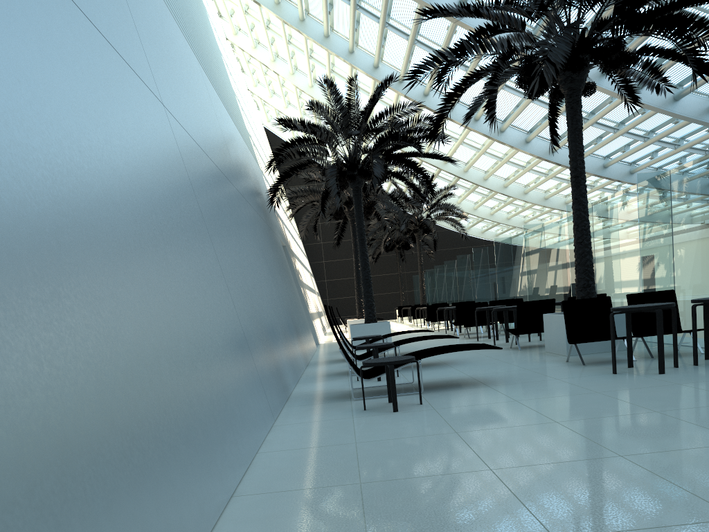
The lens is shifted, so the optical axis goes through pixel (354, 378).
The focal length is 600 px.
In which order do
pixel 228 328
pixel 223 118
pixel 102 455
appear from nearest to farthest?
pixel 102 455, pixel 228 328, pixel 223 118

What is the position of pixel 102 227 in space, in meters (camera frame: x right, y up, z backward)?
(-1.27, 0.76, -3.03)

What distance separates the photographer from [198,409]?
12.0ft

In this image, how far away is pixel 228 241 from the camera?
7110 millimetres

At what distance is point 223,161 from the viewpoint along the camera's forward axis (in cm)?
945

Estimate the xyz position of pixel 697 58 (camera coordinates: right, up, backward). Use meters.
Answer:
(4.53, 4.23, -7.98)

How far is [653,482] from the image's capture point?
324 centimetres

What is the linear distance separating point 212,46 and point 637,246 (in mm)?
11947

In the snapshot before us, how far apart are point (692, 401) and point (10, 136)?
205 inches

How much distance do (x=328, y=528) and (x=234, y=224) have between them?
605 centimetres

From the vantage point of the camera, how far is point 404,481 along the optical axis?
12.2ft

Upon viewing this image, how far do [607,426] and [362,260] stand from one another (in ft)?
37.3

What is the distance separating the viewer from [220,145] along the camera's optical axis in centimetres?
971

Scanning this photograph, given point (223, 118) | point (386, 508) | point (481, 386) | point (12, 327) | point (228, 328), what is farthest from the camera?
point (223, 118)

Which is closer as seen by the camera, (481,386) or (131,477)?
(131,477)

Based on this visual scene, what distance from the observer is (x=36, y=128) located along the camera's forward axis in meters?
2.62

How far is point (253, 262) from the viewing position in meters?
8.86

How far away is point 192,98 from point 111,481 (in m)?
7.40

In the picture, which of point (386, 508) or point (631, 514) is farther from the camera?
point (386, 508)

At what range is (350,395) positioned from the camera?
758cm

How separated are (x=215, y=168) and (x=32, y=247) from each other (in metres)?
6.44

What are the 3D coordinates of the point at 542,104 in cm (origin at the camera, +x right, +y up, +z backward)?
(555, 809, -1782)

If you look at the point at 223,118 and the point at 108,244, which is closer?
the point at 108,244
